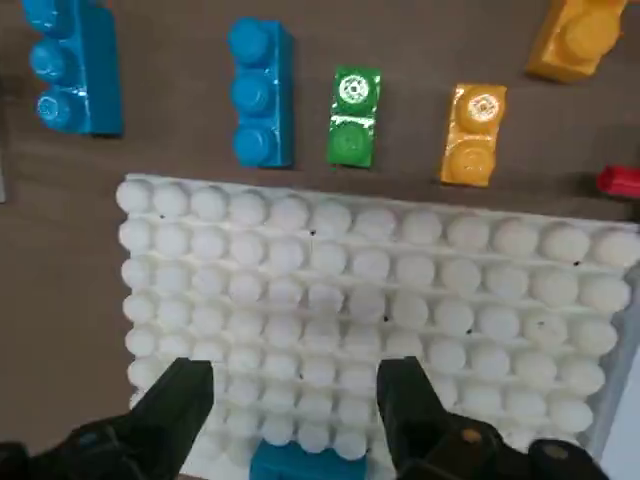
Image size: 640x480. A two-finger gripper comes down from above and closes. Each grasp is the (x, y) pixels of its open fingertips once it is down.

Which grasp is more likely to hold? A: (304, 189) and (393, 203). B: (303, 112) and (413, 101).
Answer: B

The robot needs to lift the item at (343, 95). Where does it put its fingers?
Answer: [[319, 117], [392, 123]]

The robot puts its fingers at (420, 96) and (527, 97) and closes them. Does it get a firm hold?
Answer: Yes

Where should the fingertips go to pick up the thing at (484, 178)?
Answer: [[428, 132], [505, 139]]

